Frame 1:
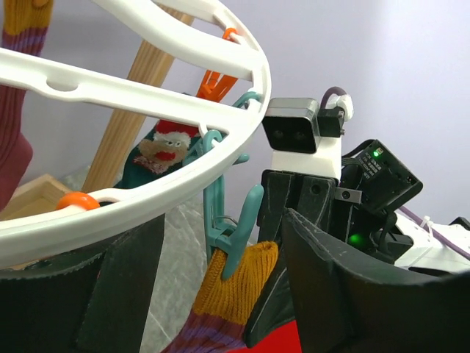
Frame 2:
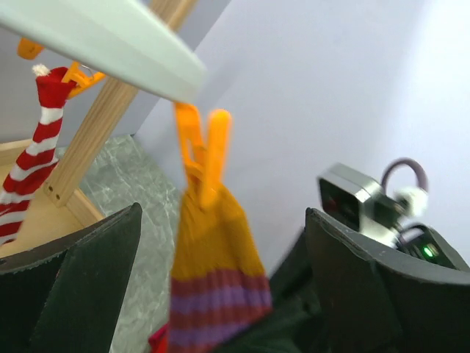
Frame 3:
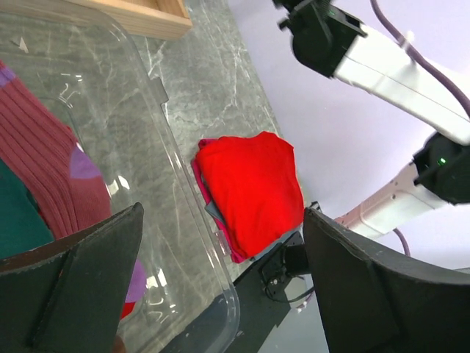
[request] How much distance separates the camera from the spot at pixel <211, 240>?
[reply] 0.365 m
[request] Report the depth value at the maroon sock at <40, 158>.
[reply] 0.275 m
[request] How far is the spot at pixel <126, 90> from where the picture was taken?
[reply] 0.448 m
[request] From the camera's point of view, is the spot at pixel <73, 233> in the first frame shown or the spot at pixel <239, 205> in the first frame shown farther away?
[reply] the spot at pixel <239, 205> in the first frame shown
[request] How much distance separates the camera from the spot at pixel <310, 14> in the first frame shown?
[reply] 0.655 m
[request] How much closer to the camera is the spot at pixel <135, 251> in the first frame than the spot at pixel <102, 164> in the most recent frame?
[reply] 0.273 m
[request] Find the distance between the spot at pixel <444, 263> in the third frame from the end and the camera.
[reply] 0.379 m
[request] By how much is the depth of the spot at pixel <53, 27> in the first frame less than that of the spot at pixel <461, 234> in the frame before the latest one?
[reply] 0.274 m
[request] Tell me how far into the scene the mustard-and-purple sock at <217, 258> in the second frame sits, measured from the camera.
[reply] 0.178 m
